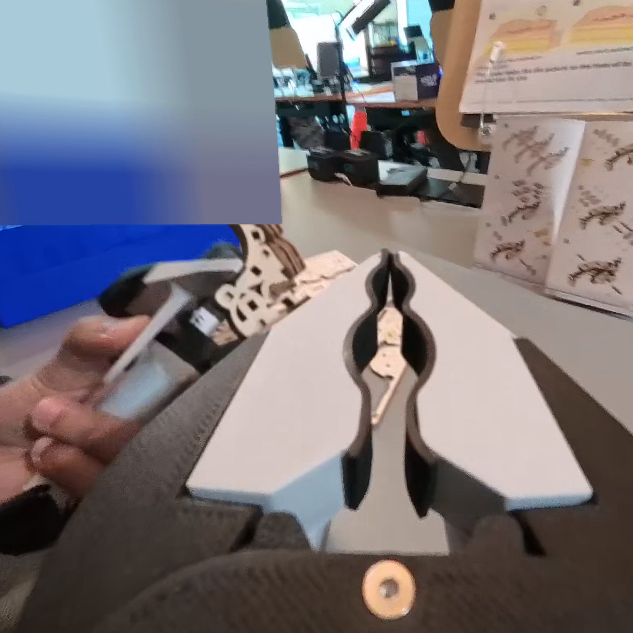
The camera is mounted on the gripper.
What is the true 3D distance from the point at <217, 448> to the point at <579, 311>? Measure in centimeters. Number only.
38

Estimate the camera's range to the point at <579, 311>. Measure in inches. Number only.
14

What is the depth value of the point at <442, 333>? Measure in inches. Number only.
4

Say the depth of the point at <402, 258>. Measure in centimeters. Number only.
12

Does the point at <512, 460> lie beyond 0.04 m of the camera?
yes

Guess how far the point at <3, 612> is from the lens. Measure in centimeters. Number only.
30

